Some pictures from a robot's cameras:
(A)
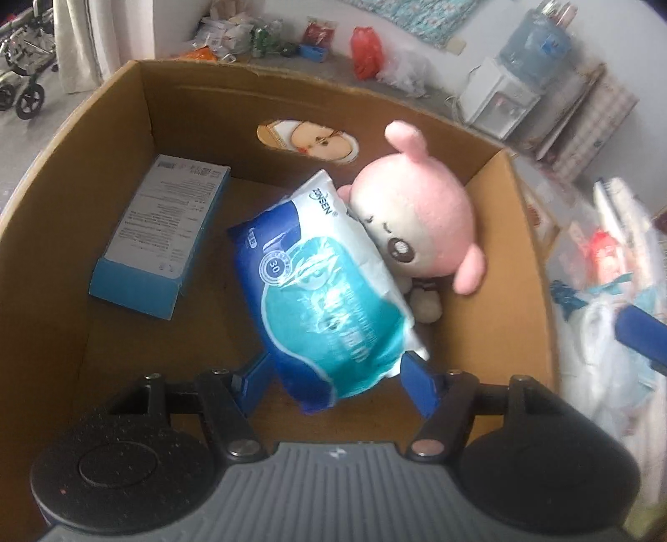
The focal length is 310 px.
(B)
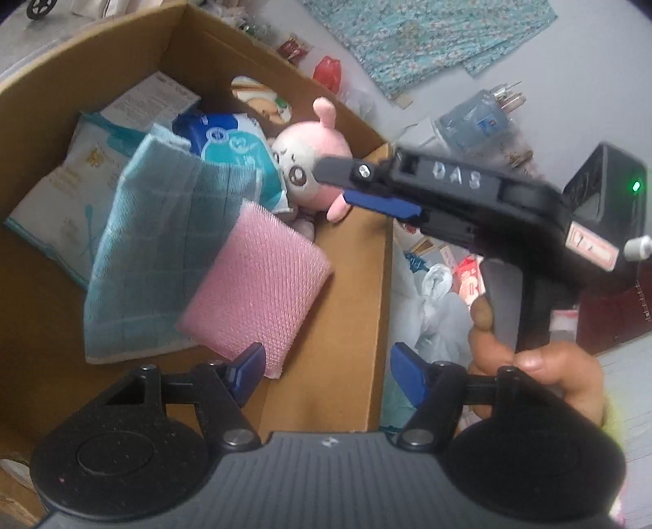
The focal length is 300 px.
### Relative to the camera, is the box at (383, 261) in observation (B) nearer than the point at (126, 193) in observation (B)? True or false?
False

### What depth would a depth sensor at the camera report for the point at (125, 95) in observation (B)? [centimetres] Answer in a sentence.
The camera depth at the point at (125, 95) in observation (B) is 19.8 centimetres.

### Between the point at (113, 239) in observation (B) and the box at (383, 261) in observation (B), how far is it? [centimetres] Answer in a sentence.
Between the box at (383, 261) in observation (B) and the point at (113, 239) in observation (B), the distance is 17.3 centimetres.

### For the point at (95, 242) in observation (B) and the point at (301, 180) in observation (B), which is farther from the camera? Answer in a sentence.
Of the point at (95, 242) in observation (B) and the point at (301, 180) in observation (B), the more remote from the camera is the point at (301, 180) in observation (B).

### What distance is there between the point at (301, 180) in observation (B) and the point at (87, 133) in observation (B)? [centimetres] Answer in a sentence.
Between the point at (301, 180) in observation (B) and the point at (87, 133) in observation (B), the distance is 18.9 centimetres.

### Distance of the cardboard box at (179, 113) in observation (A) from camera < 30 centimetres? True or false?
True

